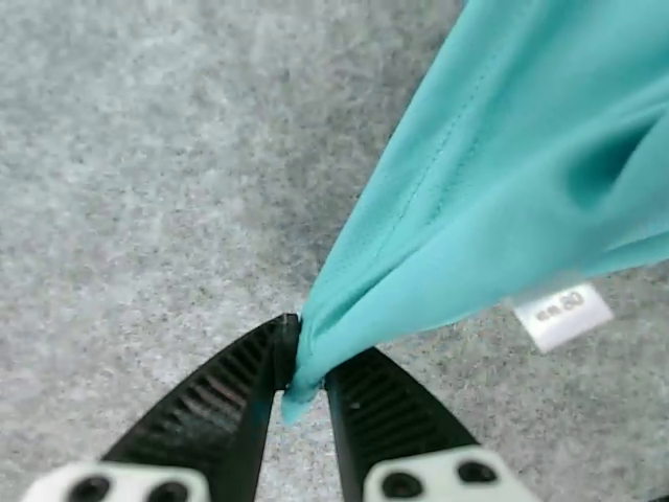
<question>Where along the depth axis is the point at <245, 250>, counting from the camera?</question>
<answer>Approx. 5.2 inches</answer>
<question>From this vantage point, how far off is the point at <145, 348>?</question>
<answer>Approx. 5.7 inches</answer>
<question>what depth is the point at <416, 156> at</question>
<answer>Approx. 4.4 inches</answer>
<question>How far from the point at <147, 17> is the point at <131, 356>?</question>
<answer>Approx. 3.8 inches</answer>
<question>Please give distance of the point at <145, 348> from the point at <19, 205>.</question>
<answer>Approx. 2.1 inches</answer>
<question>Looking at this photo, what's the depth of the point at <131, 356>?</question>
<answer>Approx. 5.8 inches</answer>
